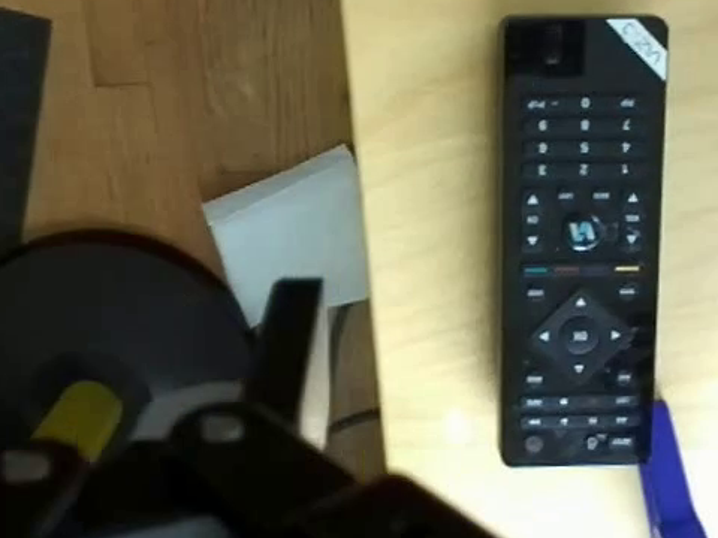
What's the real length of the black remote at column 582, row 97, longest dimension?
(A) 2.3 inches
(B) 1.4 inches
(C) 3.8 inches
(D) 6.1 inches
D
